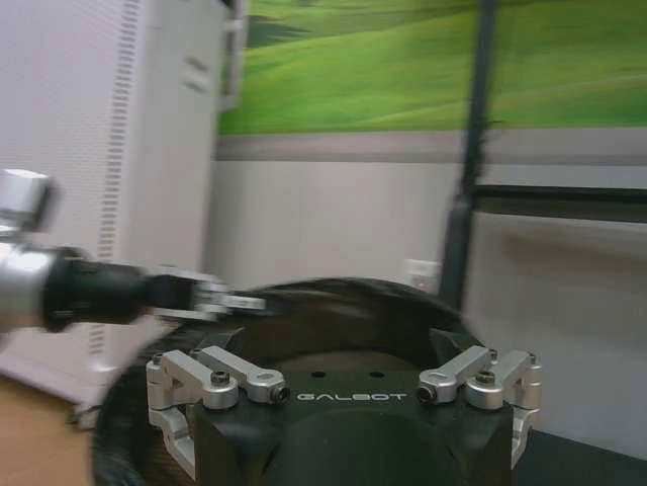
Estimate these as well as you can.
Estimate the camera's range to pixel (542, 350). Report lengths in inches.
Around 35.2 inches
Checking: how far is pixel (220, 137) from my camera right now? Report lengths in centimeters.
Around 128.4 centimeters
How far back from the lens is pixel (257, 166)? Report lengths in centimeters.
Around 122.8 centimeters
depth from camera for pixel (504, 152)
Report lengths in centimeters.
Around 94.9 centimeters
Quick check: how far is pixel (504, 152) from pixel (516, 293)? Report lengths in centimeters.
Around 33.7 centimeters
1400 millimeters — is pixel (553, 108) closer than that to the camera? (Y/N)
Y
